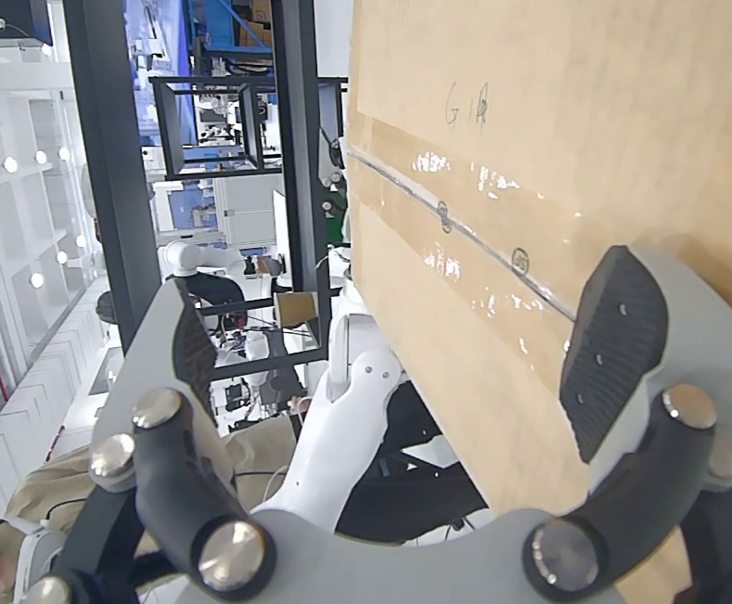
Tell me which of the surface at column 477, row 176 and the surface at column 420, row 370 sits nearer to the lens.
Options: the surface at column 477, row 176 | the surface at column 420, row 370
the surface at column 477, row 176
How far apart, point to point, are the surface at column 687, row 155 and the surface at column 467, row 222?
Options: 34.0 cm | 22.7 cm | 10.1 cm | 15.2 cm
10.1 cm
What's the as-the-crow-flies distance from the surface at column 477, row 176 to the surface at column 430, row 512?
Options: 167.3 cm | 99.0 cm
99.0 cm
